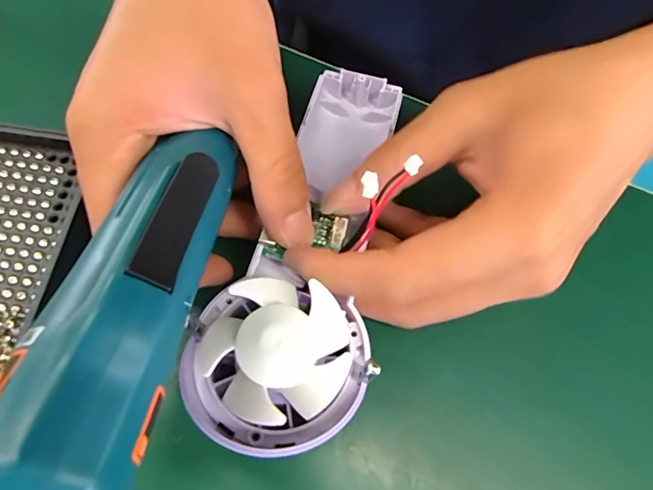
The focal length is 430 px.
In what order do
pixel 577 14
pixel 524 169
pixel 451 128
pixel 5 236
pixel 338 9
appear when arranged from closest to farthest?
pixel 524 169
pixel 451 128
pixel 5 236
pixel 577 14
pixel 338 9

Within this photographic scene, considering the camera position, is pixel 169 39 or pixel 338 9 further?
pixel 338 9

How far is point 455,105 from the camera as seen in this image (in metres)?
0.155

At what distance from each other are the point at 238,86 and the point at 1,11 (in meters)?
0.213

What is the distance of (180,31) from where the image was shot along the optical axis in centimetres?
14.3

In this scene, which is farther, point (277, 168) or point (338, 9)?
point (338, 9)

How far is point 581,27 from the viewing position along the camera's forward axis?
224 mm

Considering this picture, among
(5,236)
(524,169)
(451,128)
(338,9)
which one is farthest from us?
(338,9)

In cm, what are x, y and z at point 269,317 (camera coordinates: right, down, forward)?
(-1.9, 2.4, 14.1)

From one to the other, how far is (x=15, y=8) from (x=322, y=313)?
272mm

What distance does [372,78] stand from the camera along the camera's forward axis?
0.711ft

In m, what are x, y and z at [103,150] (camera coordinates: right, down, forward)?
(-0.074, -0.031, 0.142)

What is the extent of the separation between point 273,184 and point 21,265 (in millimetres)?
116

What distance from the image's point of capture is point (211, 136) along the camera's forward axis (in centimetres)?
16.1

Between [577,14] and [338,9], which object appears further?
[338,9]

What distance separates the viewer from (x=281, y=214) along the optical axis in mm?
161

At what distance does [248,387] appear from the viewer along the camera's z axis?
137 mm

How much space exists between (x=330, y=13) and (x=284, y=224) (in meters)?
0.156

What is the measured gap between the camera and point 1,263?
18.1cm

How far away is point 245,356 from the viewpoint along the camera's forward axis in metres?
0.136

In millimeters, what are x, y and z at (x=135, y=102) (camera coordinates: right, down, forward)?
(-63, -47, 143)

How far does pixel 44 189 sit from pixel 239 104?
11.1cm
